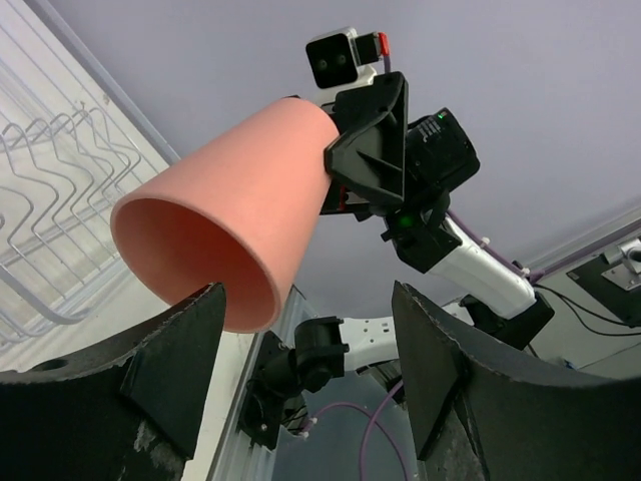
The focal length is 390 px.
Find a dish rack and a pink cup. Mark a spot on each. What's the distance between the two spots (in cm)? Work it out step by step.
Dish rack: at (70, 159), depth ≈ 52.3 cm
Pink cup: at (227, 217), depth ≈ 15.0 cm
Gap across the image ≈ 32.6 cm
Depth gap = 52.3 - 15.0 = 37.3 cm
Distance = sqrt(gap across the image^2 + depth gap^2) = sqrt(32.6^2 + 37.3^2) = 49.5 cm
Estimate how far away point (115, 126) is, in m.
0.647
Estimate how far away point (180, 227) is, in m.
0.204
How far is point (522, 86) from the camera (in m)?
0.682
